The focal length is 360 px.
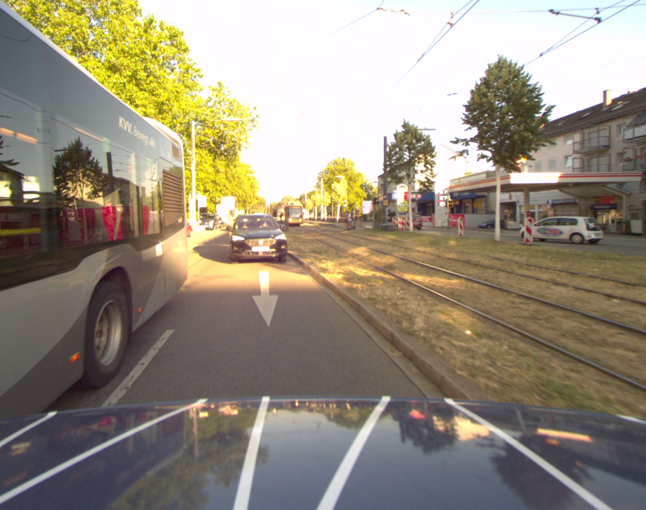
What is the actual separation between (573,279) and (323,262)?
6.50 m

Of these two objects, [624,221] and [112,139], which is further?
[624,221]

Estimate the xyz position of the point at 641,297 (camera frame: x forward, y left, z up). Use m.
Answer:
(8.25, -6.12, -0.76)

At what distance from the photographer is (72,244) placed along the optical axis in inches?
111

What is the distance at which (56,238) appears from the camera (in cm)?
283

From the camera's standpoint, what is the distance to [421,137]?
25.3 m

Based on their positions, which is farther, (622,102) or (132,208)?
(622,102)

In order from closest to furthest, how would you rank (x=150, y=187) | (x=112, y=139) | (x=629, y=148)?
(x=112, y=139)
(x=150, y=187)
(x=629, y=148)

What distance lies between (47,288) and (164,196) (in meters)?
3.11

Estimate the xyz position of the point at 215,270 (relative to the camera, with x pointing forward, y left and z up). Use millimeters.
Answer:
(10678, 3385, -492)

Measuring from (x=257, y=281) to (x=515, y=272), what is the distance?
24.2ft

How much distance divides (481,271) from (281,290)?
623 centimetres

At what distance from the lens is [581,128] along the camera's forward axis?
44.2 meters

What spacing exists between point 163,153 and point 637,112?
46.7 meters

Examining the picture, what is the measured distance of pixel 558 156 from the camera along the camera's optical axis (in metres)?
48.5

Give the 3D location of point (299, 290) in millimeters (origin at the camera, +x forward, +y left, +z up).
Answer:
(8163, 613, -782)

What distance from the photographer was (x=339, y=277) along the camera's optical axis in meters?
9.24

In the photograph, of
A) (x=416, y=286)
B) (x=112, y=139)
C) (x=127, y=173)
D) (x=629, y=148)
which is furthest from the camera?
(x=629, y=148)

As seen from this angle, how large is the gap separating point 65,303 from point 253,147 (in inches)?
1422

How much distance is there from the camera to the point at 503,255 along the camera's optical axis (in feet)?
48.1

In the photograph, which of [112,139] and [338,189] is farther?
[338,189]

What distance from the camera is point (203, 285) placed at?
27.6 ft

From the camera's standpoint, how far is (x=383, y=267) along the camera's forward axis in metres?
11.9
